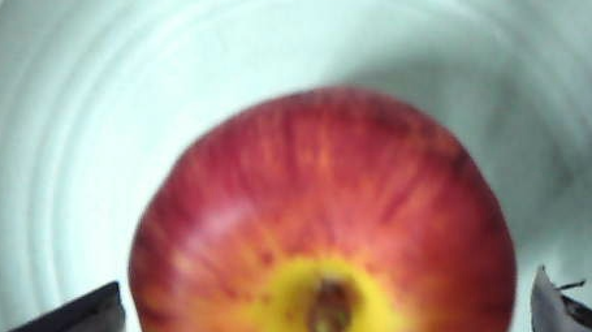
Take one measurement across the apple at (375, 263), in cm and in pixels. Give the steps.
True size ≈ 6.3 cm
Opposite edges: (140, 327), (506, 229)
Size in pixels = √((506 - 140)² + (327 - 229)²) = 379 px
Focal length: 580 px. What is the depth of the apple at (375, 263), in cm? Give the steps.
Depth = focal length · true size / size in pixels = 580 · 6.3 / 379 = 9.6 cm
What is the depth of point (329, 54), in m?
0.151
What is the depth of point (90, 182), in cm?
16.1
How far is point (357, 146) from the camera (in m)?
0.089
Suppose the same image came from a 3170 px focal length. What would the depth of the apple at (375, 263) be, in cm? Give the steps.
Depth = focal length · true size / size in pixels = 3170 · 6.3 / 379 = 52.7 cm
